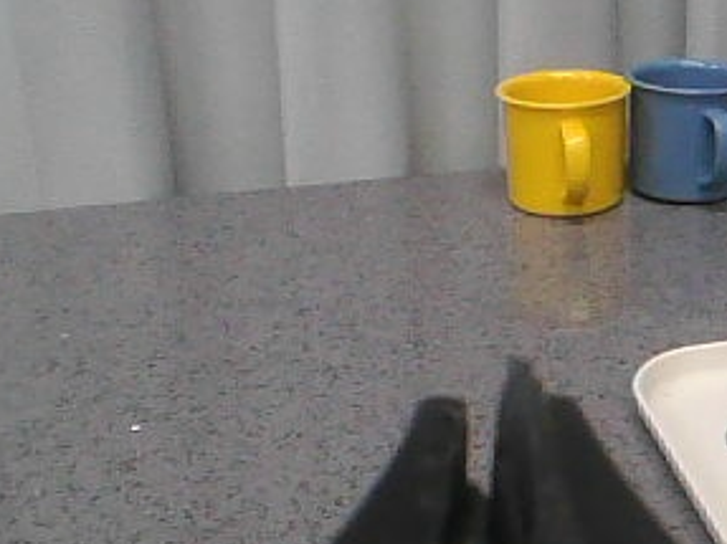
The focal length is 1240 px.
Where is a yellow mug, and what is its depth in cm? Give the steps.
Location: (566, 112)
Opposite edges: (507, 142), (624, 142)
Span in the image = 624 - 507 = 117 px
Actual span ~ 6.5 cm
Depth = focal length * actual span / span in the image = 1240 * 6.5 / 117 = 68.9 cm
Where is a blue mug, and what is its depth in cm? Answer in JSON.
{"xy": [690, 105], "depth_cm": 67.9}
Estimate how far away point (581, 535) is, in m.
0.090
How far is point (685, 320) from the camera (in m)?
0.564
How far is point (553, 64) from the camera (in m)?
0.768
